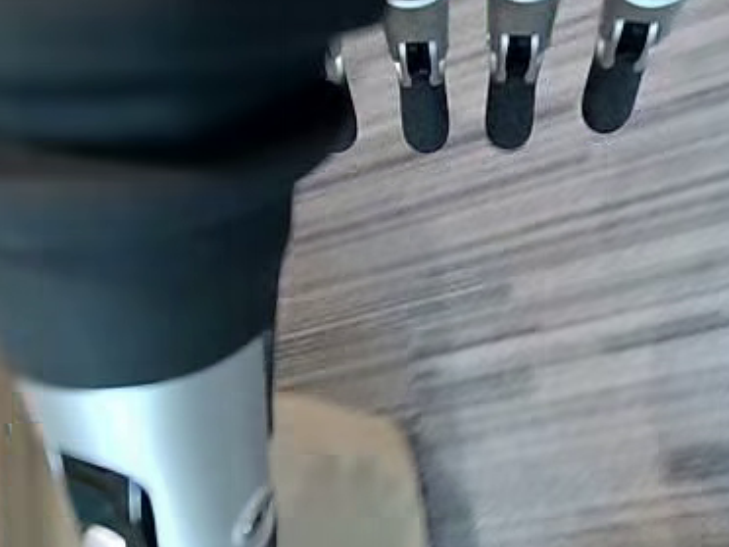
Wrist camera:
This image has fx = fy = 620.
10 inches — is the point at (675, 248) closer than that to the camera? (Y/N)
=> N
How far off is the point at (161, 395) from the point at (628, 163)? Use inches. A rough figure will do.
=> I'd say 27 inches.
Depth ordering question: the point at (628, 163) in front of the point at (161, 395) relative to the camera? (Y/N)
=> N
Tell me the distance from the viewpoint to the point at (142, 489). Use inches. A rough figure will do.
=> Its depth is about 3 inches.
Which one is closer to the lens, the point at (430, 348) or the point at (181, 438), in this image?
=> The point at (181, 438) is nearer the lens.
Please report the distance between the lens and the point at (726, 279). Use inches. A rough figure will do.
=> 24 inches, roughly.
